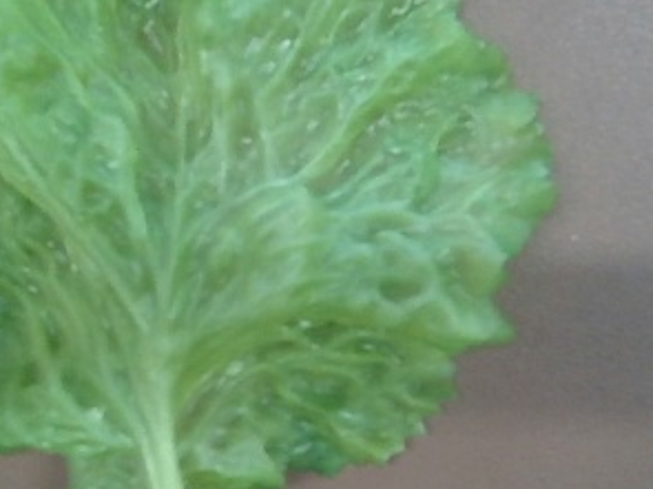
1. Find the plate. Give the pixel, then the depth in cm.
not in the image
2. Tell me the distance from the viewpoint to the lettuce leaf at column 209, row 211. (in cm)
13.1 centimeters
